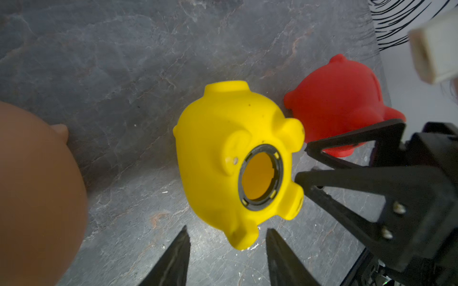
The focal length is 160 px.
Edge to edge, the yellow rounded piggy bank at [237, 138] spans 12 centimetres.
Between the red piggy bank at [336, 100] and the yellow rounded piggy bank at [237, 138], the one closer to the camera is the yellow rounded piggy bank.
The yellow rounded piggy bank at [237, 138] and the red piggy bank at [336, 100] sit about 16 centimetres from each other.
